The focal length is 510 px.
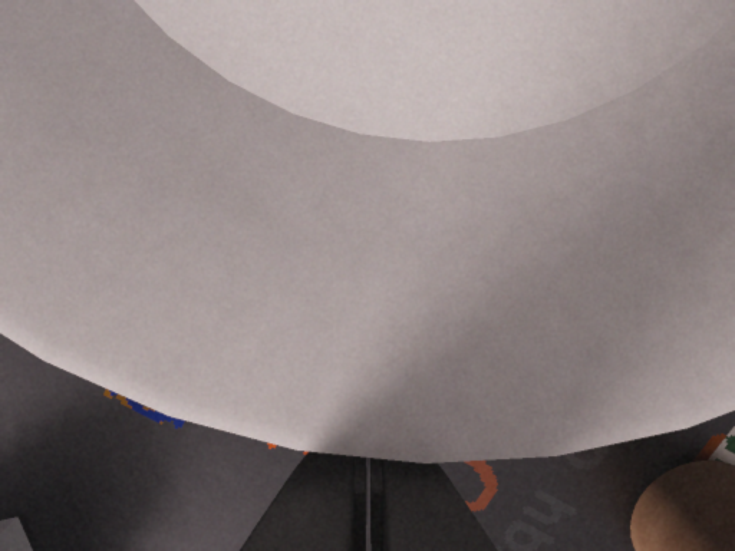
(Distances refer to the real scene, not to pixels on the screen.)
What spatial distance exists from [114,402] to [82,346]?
0.027 meters

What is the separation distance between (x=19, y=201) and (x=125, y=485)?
5.8 cm

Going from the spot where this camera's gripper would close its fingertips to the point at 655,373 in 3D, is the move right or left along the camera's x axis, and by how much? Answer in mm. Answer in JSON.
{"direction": "right", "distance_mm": 42}

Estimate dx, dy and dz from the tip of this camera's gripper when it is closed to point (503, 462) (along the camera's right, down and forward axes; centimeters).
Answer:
(2.6, 0.2, 0.6)

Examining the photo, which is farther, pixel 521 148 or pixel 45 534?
pixel 45 534

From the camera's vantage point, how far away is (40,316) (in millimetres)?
73

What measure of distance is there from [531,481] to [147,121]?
9.4 cm

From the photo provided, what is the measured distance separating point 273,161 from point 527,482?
77 millimetres

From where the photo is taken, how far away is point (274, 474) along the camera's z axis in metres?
0.099

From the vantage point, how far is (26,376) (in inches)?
3.73

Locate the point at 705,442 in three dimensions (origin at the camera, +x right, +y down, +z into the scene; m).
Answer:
(0.064, 0.032, 0.097)

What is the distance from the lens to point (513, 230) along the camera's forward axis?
79 mm

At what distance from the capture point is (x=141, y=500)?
0.328ft

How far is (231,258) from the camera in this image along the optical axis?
0.077m

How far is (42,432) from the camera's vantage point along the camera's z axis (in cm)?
9.7

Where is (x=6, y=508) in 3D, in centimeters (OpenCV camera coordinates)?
(-7.1, 4.6, 10.0)

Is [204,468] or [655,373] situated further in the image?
[204,468]

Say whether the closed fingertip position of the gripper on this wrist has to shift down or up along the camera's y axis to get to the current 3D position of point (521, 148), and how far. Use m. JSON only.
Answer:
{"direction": "up", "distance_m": 0.055}

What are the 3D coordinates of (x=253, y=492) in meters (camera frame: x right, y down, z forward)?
(-0.022, 0.043, 0.099)

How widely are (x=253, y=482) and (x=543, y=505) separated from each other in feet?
0.187

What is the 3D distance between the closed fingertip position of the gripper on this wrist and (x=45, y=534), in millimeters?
68

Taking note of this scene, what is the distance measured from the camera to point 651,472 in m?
0.098

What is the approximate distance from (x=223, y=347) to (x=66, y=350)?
0.022 m

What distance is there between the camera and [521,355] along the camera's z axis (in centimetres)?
7.7
